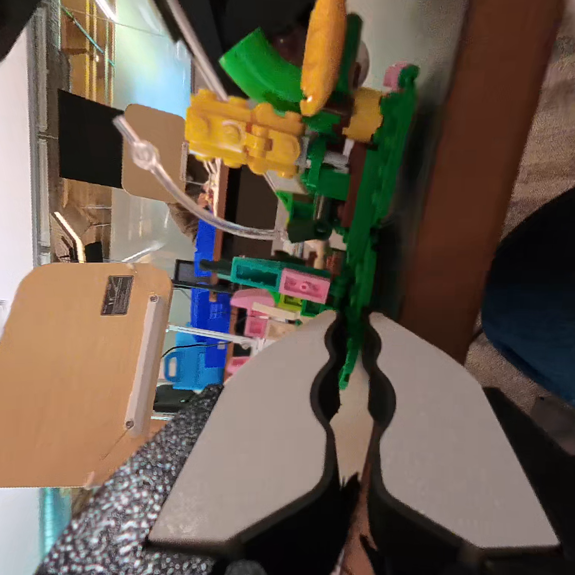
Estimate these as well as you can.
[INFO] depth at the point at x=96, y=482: 54.6 cm.
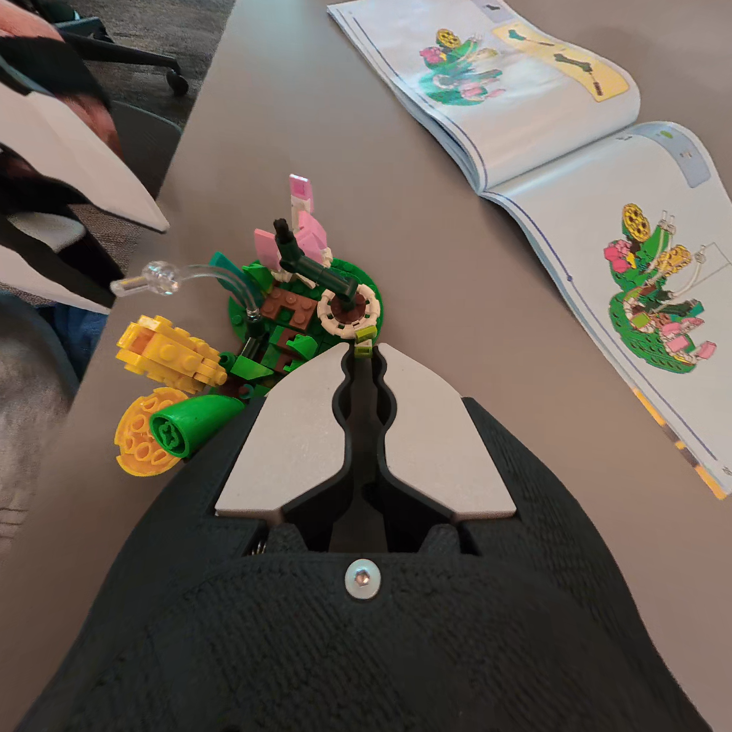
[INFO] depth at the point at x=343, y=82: 21.2 cm.
